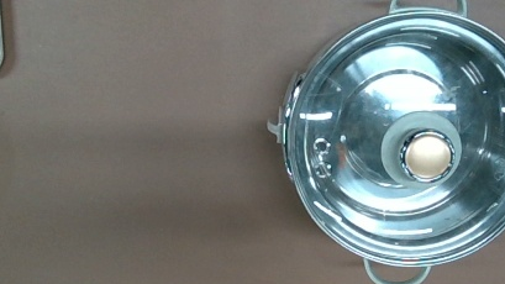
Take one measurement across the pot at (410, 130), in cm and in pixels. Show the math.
Actual size ≈ 24.6 cm
Edges: (335, 42), (498, 234)
Size in pixels = sqrt((498 - 335)^2 + (234 - 42)^2) = 252 px
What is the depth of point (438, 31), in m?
0.443
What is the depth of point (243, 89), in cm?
56.2
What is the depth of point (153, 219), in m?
0.594
